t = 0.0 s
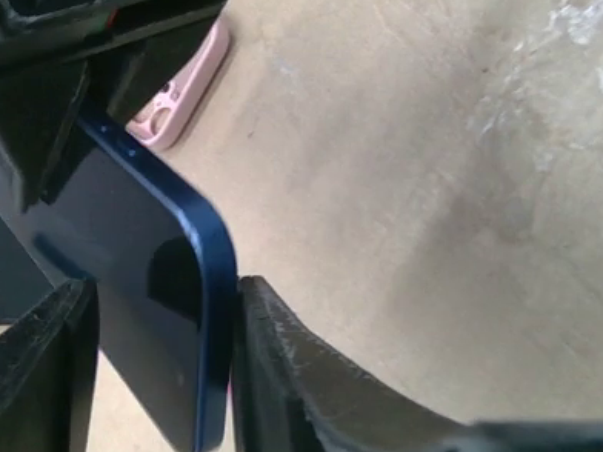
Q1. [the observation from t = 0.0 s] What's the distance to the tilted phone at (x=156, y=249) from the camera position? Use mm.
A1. 132

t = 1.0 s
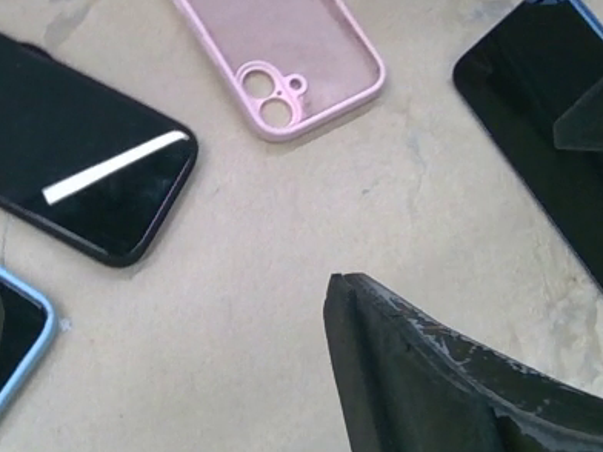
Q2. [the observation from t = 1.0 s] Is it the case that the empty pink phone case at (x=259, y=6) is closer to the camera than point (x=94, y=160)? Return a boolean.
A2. false

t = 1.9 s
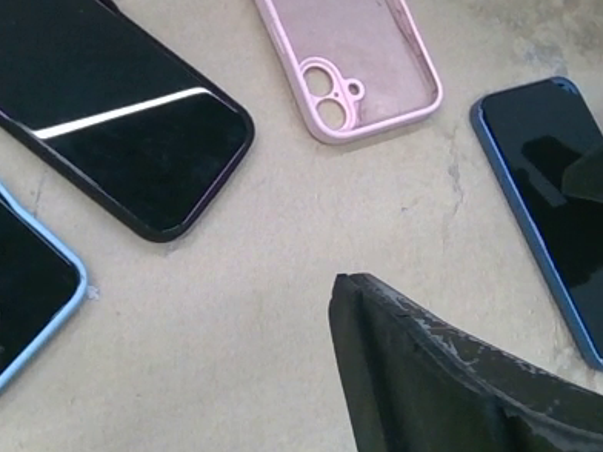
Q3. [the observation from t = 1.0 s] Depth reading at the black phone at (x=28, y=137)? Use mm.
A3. 287

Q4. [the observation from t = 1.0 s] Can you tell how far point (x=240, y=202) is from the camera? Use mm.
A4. 311

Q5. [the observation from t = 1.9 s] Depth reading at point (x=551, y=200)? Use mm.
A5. 351

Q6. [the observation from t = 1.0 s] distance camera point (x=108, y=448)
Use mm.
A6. 267

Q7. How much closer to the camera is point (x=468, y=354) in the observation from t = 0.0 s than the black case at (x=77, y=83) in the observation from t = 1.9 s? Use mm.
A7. 36

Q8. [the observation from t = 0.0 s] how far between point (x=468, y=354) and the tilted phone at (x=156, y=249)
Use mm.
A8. 138

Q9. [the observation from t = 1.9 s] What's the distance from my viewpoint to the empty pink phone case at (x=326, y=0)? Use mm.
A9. 338

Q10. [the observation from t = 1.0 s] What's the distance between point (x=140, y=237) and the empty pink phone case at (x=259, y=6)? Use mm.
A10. 140

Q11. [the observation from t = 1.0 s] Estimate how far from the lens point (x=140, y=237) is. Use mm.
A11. 286

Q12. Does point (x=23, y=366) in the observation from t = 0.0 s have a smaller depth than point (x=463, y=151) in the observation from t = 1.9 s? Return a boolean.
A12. true

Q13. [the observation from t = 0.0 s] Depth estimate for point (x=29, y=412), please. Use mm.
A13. 85

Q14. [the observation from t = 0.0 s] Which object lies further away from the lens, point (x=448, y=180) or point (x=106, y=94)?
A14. point (x=448, y=180)

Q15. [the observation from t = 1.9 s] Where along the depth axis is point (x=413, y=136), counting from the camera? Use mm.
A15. 341

